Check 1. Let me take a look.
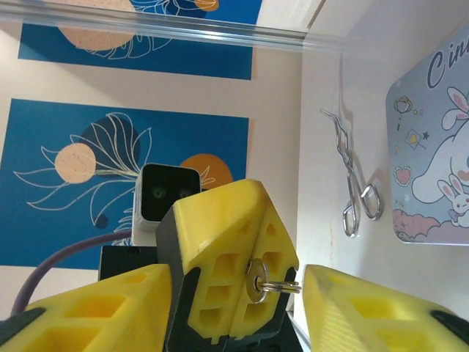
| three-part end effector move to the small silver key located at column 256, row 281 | 0.7 centimeters to the right, then 1.1 centimeters down, then 0.9 centimeters forward |
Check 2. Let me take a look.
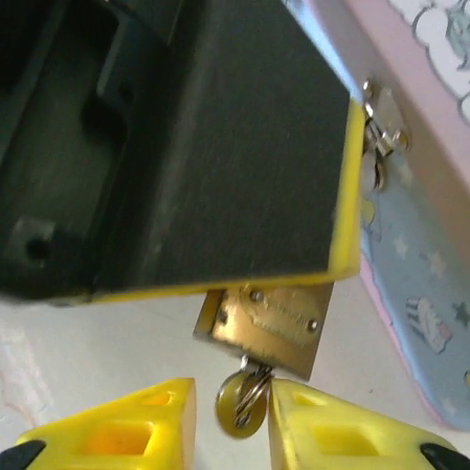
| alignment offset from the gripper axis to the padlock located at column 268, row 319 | 0.8 centimeters to the right, then 2.0 centimeters up |
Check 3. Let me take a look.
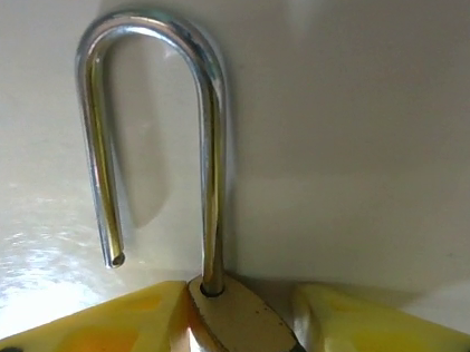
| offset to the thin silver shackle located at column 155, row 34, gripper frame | 1.4 centimeters to the left, then 5.8 centimeters up, then 0.5 centimeters back |
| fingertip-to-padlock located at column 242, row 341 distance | 1.4 centimeters |
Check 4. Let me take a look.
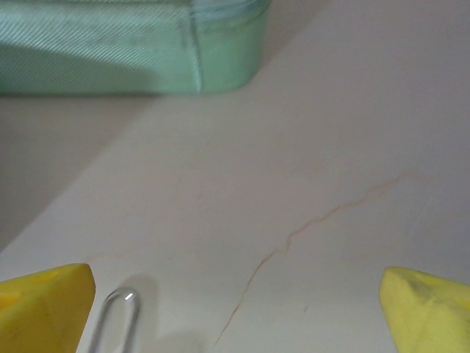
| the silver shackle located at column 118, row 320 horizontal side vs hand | left |
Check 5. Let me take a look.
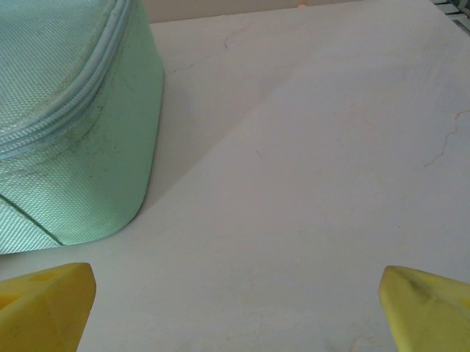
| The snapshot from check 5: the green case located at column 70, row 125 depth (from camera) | 12.1 centimeters |
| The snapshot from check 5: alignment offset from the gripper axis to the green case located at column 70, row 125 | 7.1 centimeters to the left, then 3.8 centimeters up |
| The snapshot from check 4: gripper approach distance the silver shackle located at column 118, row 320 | 5.6 centimeters |
